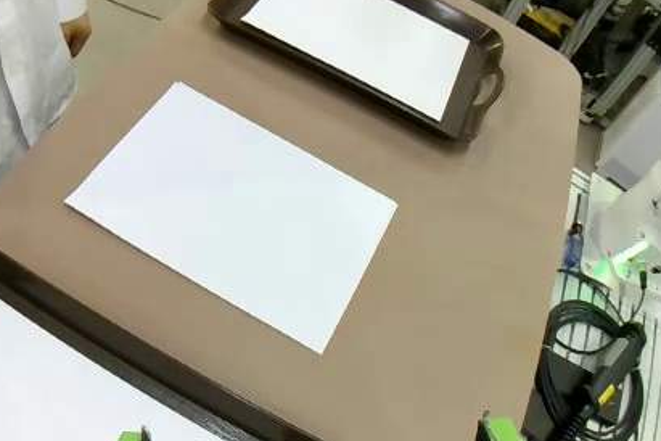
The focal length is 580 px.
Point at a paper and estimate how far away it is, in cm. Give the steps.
Position in the image: (205, 190)
Edges: (120, 143), (359, 279)
Apparent size = √((359 − 120)² + (279 − 143)²) = 275 px
Real size ≈ 29.5 cm
Depth = focal length × real size / apparent size = 580 × 29.5 / 275 = 62.2 cm
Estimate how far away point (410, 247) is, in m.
0.633
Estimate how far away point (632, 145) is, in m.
1.926
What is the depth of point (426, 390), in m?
0.556
